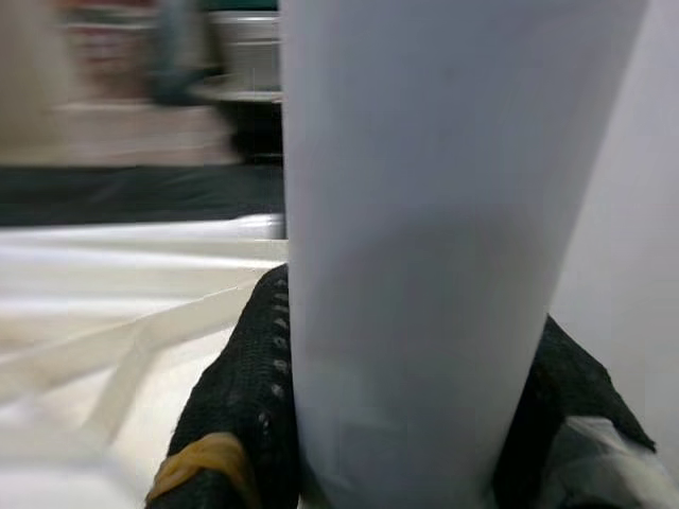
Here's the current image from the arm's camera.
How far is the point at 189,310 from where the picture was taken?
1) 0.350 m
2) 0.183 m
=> 1
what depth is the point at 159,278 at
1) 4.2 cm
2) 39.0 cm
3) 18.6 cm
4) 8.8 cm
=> 2
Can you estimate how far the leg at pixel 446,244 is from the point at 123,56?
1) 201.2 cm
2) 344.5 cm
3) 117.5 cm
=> 3
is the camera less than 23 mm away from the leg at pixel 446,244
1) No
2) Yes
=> 1
